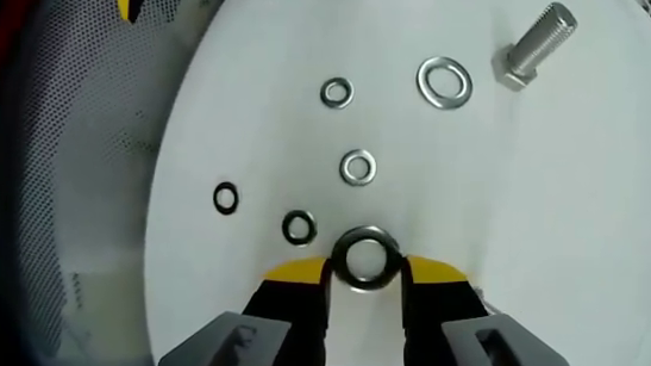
Quick one: is the small washer located at 358,181 under 4.2cm wide?
[A] No [B] Yes
[B] Yes

Where along the depth axis is the small washer located at 358,181, counting from the camera?
[A] 26.6cm [B] 13.3cm [C] 107.6cm [D] 53.5cm
[B] 13.3cm

